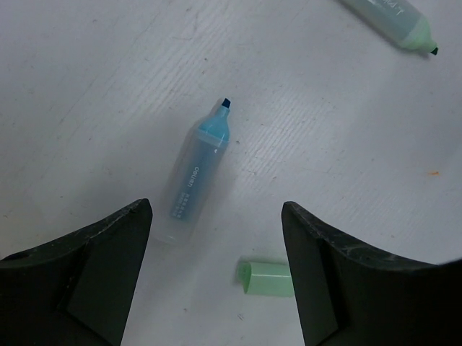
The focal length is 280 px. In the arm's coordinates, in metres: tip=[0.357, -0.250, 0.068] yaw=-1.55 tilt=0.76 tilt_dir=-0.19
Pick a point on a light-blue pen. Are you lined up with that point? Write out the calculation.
Light-blue pen: at (193, 179)
Going straight down, the gripper lands at: (205, 191)
Offset right in the image: about -0.008 m
Offset up in the image: about 0.009 m
Image right, in the arm's axes = (cos(yaw), sin(yaw)) = (cos(-1.55), sin(-1.55)) = (0.021, -1.000)
Image up, in the arm's axes = (-sin(yaw), cos(yaw)) = (1.000, 0.021)
Move = offset right * image right + offset up * image up = -0.008 * (0.021, -1.000) + 0.009 * (1.000, 0.021) = (0.009, 0.008) m
Target = tip + move = (0.357, -0.250) + (0.009, 0.008) = (0.366, -0.242) m
Length of the move = sqrt(0.009^2 + 0.008^2) = 0.012 m
Lined up (within 0.02 m)? 0.012 < 0.02, so yes
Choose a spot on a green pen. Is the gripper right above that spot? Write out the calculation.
Green pen: at (395, 18)
Going straight down, the gripper lands at: (205, 191)
Offset right in the image: about 0.132 m
Offset up in the image: about 0.118 m
Image right, in the arm's axes = (cos(yaw), sin(yaw)) = (cos(-1.55), sin(-1.55)) = (0.021, -1.000)
Image up, in the arm's axes = (-sin(yaw), cos(yaw)) = (1.000, 0.021)
Move = offset right * image right + offset up * image up = 0.132 * (0.021, -1.000) + 0.118 * (1.000, 0.021) = (0.121, -0.130) m
Target = tip + move = (0.357, -0.250) + (0.121, -0.130) = (0.478, -0.380) m
Length of the move = sqrt(0.121^2 + (-0.130)^2) = 0.178 m
Lined up (within 0.02 m)? 0.178 >= 0.02, so no
